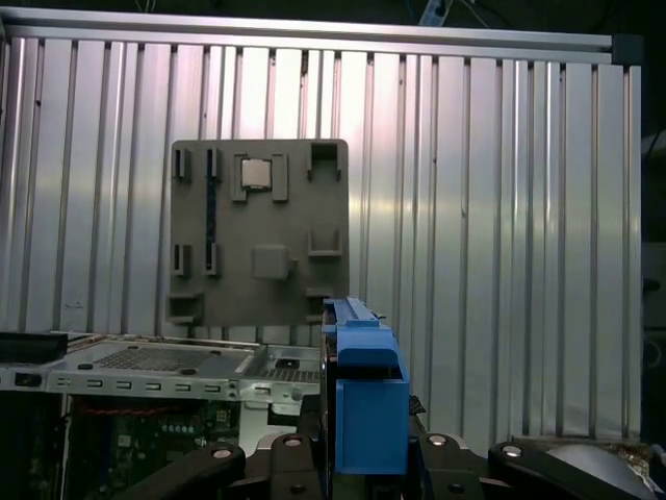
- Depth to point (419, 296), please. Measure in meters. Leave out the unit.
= 0.490
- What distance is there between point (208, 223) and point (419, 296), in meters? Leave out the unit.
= 0.260
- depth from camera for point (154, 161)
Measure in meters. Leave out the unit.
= 0.493
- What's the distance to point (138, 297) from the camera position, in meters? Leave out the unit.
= 0.485
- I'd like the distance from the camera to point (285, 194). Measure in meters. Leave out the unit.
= 0.475
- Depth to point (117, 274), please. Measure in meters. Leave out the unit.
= 0.485
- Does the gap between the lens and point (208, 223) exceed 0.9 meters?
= no
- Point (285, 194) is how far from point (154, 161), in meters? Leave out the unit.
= 0.166
